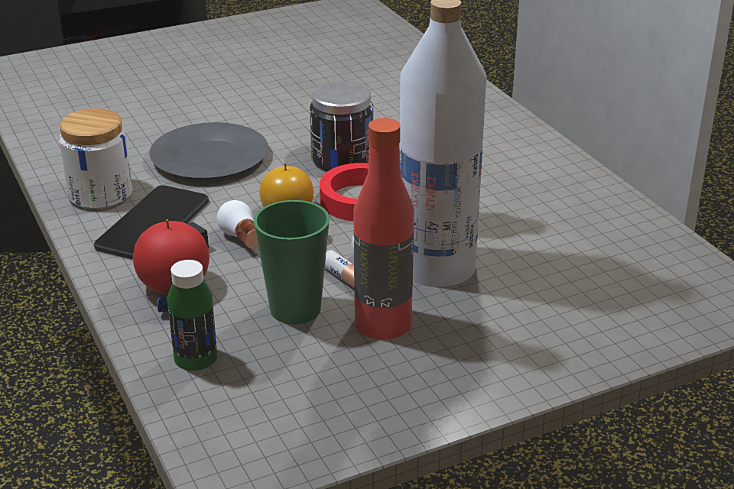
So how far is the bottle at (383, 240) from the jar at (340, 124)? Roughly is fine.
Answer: about 1 ft
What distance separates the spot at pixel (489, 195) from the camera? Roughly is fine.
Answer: about 5 ft
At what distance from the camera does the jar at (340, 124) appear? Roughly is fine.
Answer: about 5 ft
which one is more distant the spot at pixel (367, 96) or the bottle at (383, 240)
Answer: the spot at pixel (367, 96)
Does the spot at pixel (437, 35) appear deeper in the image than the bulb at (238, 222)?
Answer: no
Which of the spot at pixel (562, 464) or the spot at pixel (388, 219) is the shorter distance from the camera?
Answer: the spot at pixel (388, 219)
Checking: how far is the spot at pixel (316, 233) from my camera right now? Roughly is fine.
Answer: about 4 ft
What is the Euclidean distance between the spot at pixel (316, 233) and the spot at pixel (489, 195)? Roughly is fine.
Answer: about 1 ft
